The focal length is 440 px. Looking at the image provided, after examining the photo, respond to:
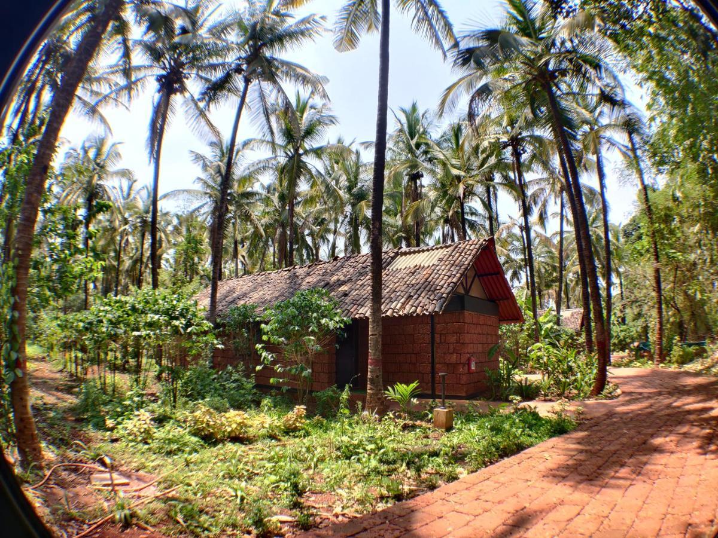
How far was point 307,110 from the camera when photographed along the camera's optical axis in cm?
2248

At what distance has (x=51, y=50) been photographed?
1.54 m

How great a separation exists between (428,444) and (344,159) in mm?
17619

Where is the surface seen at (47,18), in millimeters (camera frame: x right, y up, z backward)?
(-939, 755, -1318)

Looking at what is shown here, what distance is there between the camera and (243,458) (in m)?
5.76

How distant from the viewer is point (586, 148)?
59.6ft

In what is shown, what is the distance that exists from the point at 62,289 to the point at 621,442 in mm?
7543

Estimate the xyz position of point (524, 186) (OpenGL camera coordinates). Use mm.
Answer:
(8454, 4204, -22344)

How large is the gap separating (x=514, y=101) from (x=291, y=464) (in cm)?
1211

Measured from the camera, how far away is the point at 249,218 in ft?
89.8

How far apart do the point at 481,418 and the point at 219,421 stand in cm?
477

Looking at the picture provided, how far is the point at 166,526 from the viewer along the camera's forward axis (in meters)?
3.36

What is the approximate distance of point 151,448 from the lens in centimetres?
605

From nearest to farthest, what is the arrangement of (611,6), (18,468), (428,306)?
(18,468), (611,6), (428,306)

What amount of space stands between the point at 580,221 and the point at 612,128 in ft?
30.9

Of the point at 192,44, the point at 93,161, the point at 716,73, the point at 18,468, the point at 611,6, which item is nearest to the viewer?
the point at 18,468

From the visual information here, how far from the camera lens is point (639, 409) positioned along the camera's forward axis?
366 inches

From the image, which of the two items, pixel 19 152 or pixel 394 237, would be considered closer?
pixel 19 152

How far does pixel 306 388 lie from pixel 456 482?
6.57 meters

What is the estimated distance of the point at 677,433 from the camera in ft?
22.7

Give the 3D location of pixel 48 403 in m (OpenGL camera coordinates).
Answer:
(-1.51, -0.65, -2.12)

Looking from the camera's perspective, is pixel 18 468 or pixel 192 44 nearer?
pixel 18 468

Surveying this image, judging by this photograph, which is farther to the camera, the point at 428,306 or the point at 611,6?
the point at 428,306
